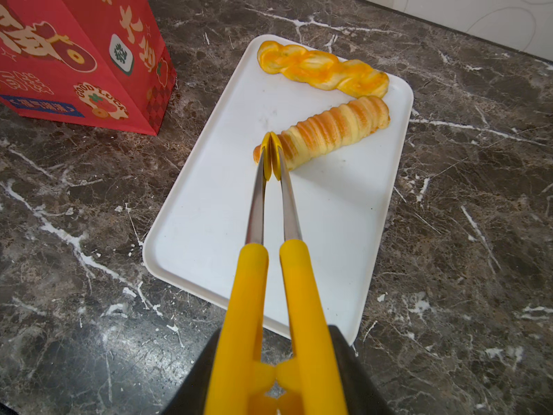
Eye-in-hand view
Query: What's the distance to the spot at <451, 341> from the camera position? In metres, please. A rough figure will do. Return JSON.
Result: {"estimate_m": 0.27}
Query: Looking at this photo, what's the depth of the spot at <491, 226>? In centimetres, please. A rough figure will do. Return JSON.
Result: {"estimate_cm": 31}
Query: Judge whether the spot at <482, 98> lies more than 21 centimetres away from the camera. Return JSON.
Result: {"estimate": true}
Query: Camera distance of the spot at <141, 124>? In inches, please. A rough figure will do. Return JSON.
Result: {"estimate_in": 12}
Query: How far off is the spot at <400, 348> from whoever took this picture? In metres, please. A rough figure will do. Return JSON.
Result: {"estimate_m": 0.27}
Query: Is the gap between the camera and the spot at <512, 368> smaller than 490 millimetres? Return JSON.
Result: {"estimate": true}
